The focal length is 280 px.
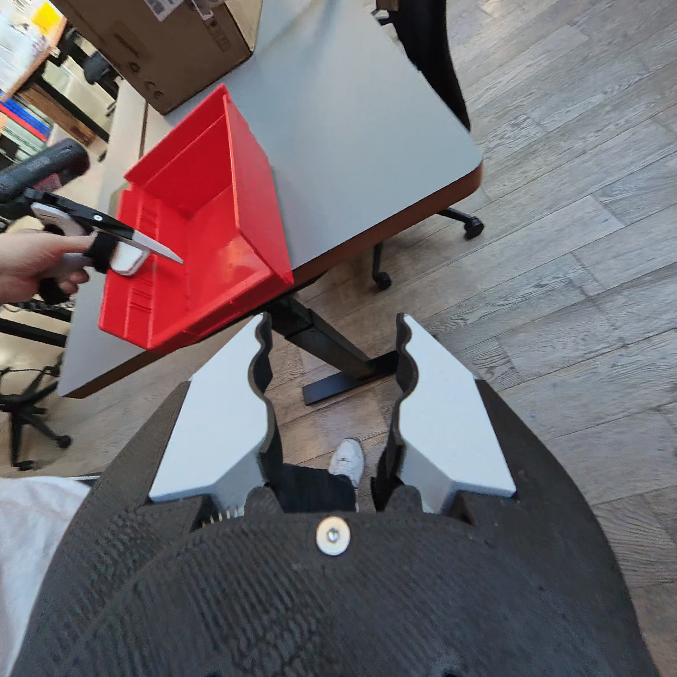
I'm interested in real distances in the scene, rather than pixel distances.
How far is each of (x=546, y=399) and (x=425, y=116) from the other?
829mm

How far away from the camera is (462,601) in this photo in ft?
0.14

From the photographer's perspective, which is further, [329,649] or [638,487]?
[638,487]

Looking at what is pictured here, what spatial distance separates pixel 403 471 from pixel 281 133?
0.57m

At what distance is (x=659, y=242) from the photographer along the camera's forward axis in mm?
842

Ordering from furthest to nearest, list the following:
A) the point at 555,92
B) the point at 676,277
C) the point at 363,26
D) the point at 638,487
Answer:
the point at 555,92 → the point at 676,277 → the point at 638,487 → the point at 363,26

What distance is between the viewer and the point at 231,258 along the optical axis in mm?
423

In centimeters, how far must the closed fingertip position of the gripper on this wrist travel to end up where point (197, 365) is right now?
154.1

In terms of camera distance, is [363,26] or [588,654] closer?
[588,654]

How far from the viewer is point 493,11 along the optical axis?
1445 millimetres

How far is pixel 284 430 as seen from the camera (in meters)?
1.16

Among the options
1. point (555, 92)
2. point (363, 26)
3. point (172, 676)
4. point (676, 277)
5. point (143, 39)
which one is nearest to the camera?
point (172, 676)

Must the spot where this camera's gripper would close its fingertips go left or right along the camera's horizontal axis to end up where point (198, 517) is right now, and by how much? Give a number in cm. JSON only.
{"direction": "left", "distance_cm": 2.6}

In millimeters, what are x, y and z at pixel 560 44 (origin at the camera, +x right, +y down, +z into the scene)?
(946, -1251, 1211)

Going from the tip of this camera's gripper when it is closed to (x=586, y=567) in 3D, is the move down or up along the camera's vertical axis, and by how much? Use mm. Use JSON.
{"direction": "down", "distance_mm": 53}

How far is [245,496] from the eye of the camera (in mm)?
68

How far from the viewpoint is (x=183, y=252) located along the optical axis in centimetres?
47.9

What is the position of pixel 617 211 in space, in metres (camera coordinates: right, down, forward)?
(0.899, -0.410, 0.916)

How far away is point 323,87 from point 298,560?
0.62 m

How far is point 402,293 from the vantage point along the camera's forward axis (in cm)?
114.0

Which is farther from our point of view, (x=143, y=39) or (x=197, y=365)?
(x=197, y=365)

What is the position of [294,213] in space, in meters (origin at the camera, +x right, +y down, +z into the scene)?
(-0.062, -0.175, 0.398)

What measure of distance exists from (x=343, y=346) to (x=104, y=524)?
720mm

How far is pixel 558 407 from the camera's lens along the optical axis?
0.81m

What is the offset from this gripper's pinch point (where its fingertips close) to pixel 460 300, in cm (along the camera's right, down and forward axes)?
(44.5, -12.6, 88.1)

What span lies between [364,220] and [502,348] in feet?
2.59

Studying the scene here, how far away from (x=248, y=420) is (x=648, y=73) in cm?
176.3
